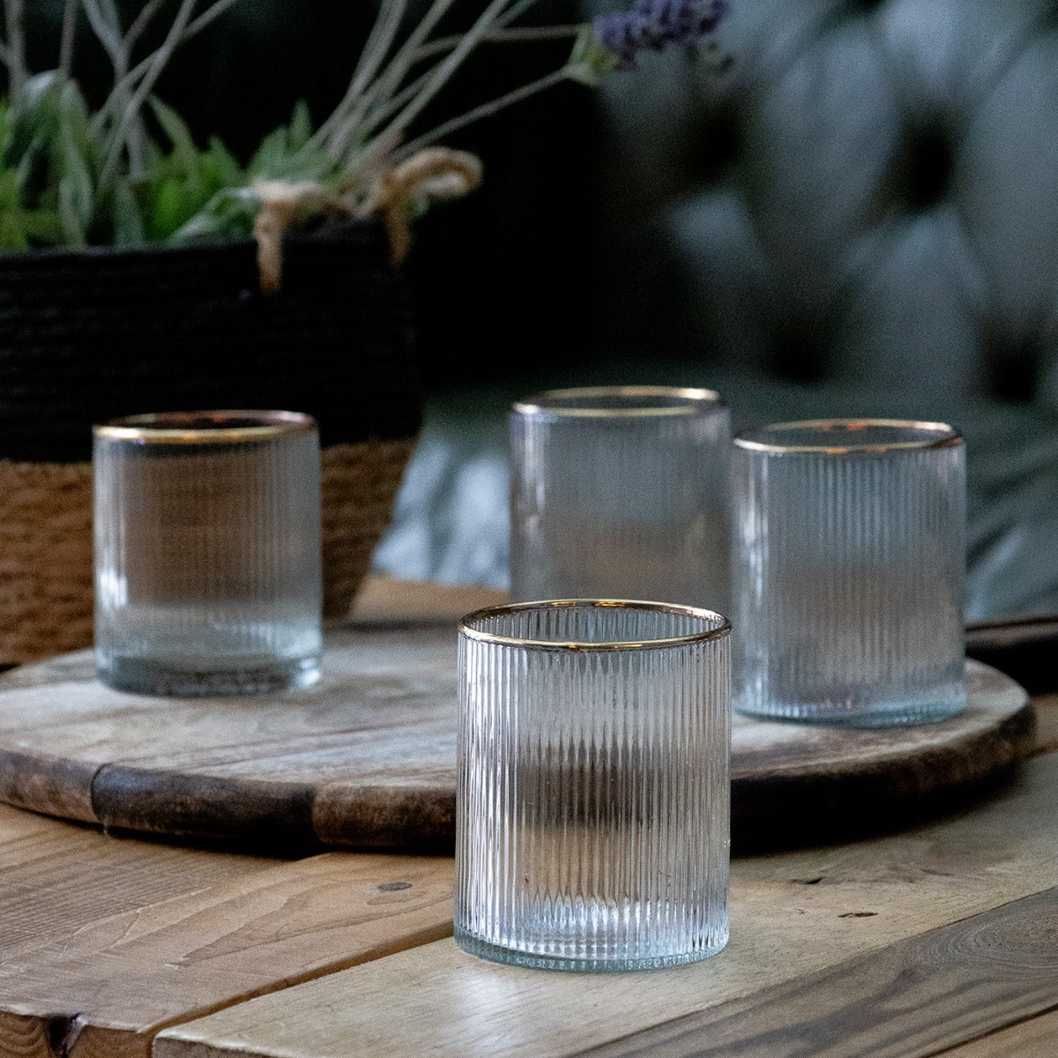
(1) is the ribbed glass tumbler @ (594, 784) thinner than 10 cm across
(Y/N)
Solution: Y
(2) In the real world, how long is the gold rim on glass @ (594, 603), in cm?
Solution: Around 8.0 cm long.
(3) Work out how long the glass tumbler base @ (578, 962) is. In cm, please.
Solution: Around 7.7 cm long.
